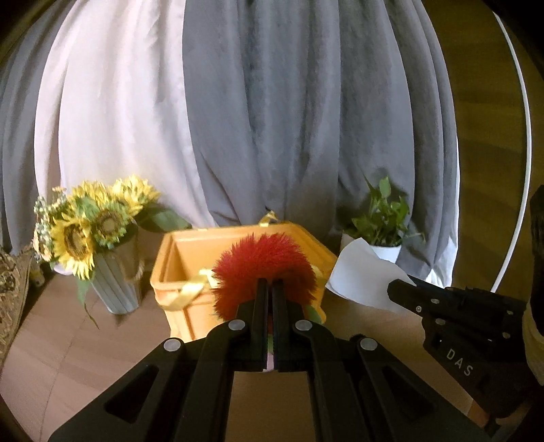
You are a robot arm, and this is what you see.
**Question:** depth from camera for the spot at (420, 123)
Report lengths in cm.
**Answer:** It's 34.0 centimetres away.

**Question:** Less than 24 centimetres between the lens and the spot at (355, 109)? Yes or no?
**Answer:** no

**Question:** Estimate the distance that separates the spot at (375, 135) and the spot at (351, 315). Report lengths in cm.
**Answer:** Close to 40.2 centimetres.

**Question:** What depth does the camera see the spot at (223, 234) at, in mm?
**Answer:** About 423 millimetres.

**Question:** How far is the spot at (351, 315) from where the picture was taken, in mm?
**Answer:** Maybe 394 millimetres.

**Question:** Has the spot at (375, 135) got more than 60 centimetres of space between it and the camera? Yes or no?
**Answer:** no

